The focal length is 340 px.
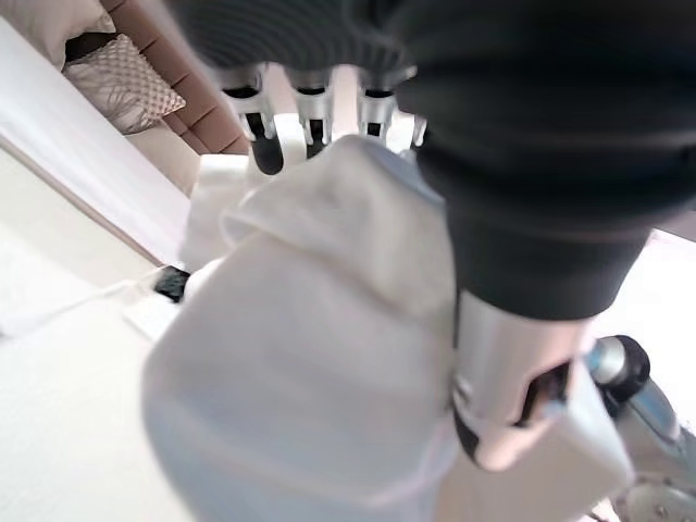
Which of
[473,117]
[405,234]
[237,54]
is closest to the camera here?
[473,117]

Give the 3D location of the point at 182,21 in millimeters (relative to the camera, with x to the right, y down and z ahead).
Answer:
(-37, -55, 72)

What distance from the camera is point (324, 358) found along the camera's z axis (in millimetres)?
107

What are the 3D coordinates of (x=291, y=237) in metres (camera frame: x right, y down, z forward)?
(-0.022, -0.014, 0.115)

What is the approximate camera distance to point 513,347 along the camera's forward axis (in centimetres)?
8.0

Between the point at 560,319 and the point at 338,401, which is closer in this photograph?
the point at 560,319

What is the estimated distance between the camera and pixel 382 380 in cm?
10.3

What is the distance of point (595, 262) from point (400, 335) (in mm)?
54

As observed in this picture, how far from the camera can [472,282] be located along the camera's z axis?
0.079 m

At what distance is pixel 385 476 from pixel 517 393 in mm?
50

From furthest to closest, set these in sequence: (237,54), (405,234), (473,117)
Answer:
(405,234), (237,54), (473,117)

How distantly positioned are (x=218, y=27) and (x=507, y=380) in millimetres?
103

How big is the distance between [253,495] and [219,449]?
19 mm

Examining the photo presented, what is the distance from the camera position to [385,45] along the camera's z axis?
0.062m

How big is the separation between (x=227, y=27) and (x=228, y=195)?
139 millimetres

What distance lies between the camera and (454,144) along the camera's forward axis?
61 mm

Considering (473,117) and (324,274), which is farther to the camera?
(324,274)

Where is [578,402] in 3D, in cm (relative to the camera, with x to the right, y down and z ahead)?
(7.3, 4.1, 11.2)

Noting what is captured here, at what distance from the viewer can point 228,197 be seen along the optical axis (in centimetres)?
20.0

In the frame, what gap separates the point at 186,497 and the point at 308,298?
7.6cm

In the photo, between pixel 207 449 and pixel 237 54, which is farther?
pixel 207 449

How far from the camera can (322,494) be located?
0.111 m

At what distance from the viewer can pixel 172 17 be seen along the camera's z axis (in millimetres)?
73
